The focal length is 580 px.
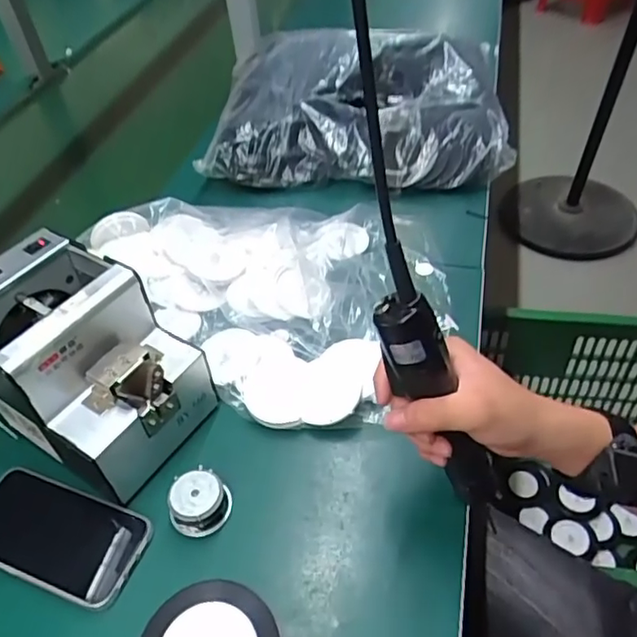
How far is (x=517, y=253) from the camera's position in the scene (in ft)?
5.980

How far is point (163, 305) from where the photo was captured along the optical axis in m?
0.627

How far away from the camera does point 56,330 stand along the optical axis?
16.94 inches

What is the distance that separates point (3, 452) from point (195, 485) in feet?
0.640

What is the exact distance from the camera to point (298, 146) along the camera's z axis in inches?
30.71

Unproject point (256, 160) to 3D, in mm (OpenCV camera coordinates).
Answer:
(-84, -213, 781)

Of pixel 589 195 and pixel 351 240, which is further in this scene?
pixel 589 195

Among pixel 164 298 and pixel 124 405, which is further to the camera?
pixel 164 298

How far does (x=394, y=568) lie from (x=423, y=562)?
23mm

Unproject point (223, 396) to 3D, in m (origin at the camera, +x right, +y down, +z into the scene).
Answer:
(-0.088, 0.072, 0.537)

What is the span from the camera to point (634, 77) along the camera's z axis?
166.8 centimetres

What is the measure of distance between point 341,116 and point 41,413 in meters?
0.546

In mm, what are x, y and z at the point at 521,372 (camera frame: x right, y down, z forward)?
(402, 107, 1144)

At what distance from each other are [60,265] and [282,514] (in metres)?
0.289

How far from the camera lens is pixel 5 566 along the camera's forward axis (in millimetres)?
446

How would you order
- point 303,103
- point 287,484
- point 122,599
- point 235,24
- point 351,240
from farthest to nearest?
point 235,24 > point 303,103 > point 351,240 > point 287,484 > point 122,599

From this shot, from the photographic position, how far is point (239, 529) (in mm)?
467

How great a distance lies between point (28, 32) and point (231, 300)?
786 mm

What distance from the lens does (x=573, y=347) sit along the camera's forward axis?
1084mm

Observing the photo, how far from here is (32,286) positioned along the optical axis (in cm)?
50.6

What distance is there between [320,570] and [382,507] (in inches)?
2.86

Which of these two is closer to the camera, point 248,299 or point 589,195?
point 248,299

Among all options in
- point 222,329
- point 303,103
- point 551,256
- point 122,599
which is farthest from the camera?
point 551,256
